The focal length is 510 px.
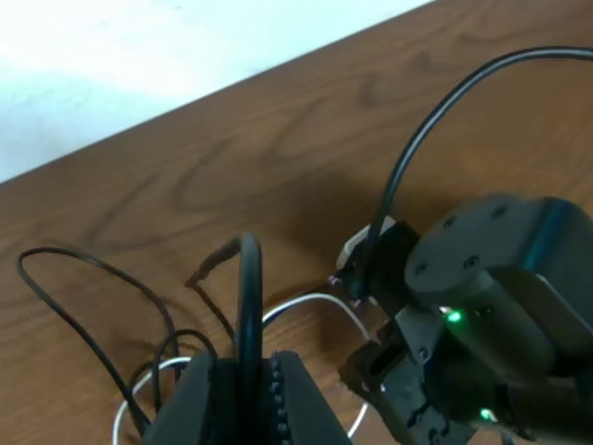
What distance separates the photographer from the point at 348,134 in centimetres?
55.2

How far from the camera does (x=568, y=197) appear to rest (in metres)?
0.54

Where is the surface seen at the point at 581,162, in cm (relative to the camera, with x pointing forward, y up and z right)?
(56.6, 6.4, 29.9)

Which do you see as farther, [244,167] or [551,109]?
[551,109]

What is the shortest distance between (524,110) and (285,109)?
27.0cm

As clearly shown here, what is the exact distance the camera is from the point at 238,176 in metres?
0.51

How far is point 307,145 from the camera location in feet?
1.77

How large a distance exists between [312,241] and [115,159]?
8.48 inches

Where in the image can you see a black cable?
[247,294]

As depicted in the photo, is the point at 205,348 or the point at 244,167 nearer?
the point at 205,348

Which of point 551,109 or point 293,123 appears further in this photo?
point 551,109

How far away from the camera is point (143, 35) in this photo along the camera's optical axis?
43.9cm

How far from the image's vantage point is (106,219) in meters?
0.47

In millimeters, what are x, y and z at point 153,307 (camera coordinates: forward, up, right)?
(442, -74, -126)

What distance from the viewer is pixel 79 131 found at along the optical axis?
1.594ft

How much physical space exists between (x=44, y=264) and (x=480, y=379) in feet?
1.22

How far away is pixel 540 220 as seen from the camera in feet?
0.62

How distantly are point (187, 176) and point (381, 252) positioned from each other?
26.3cm
